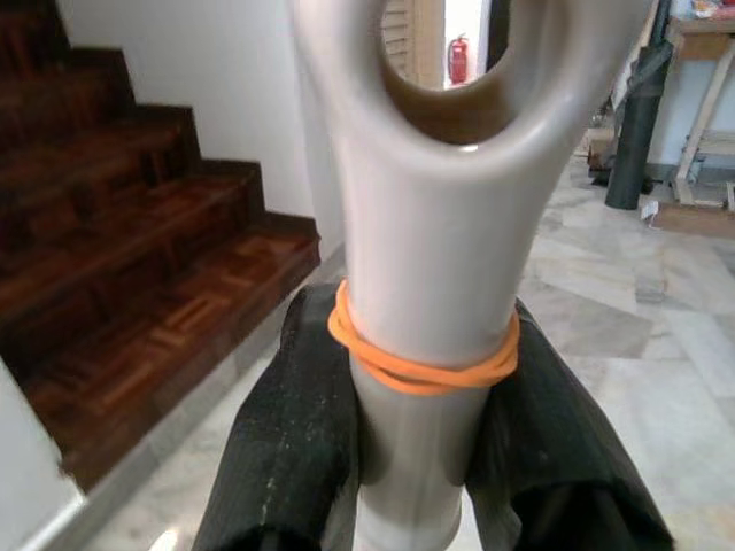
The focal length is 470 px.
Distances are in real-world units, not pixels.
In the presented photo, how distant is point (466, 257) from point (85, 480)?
3.166 ft

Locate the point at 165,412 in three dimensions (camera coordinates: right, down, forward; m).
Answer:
(-0.411, 0.283, 0.942)

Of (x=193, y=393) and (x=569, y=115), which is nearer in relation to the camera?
(x=569, y=115)

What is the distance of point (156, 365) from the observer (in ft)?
3.124

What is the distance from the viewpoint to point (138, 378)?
0.922 meters

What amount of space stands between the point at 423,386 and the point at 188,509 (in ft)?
3.199

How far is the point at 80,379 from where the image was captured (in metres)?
0.918

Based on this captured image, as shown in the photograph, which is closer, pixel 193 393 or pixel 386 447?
pixel 386 447

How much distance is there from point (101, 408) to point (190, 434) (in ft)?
0.666

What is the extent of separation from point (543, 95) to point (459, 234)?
22 mm

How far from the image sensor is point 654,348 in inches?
46.20

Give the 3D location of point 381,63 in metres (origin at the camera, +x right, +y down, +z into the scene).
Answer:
(0.002, -0.029, 0.064)

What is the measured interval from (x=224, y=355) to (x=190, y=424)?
0.540 ft

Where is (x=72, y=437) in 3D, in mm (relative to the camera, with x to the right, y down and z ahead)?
(-516, 288, 812)

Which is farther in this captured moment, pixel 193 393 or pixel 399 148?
pixel 193 393

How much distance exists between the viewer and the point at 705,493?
0.856 metres

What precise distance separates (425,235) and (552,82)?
0.089 feet

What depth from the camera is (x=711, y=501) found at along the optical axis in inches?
33.25

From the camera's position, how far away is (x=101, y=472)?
2.730 feet

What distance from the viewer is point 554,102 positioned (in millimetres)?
64

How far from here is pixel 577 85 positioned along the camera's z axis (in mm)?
63
